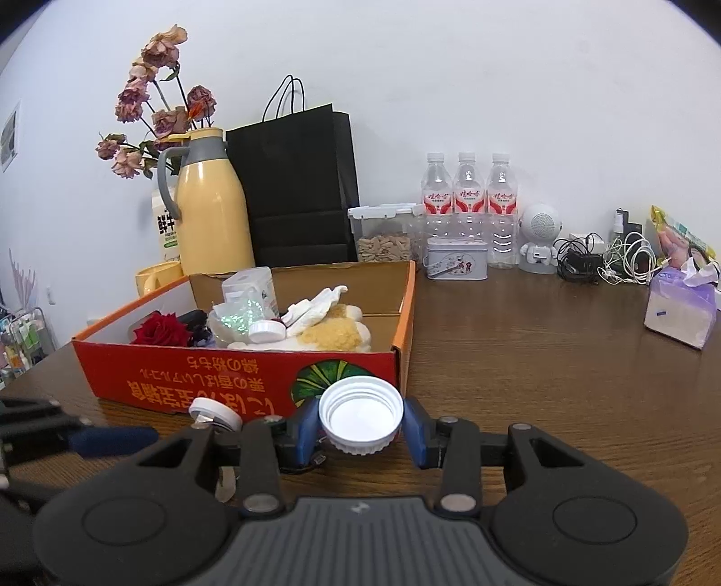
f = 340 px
**Estimate the distance from the camera to the orange cardboard box located at <406, 311>. Answer in m.**
0.241

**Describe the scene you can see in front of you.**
Your gripper is holding a white cap over a dark brown wooden table. A red cardboard box full of assorted items sits on the table, with a yellow jug of dried-looking flowers and a black paper bag behind it. Further along the white wall are clear bottles, a small white device, tangled cables and a purple tissue pack.

**How far from the camera would you say the surface at <588, 183> is (m)?**
0.541

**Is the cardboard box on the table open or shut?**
The cardboard box is open at the top.

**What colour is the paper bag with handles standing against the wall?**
The paper bag is black.

**Can you estimate how far the tin located at <458, 264> is from the white astronaut speaker located at <539, 239> (m)?**
0.190

**How far is it from the white ribbed cap located at <361, 413> over to the orange cardboard box located at <406, 311> (m)?**
0.115

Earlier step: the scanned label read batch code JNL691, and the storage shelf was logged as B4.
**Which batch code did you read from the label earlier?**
Batch code JNL691

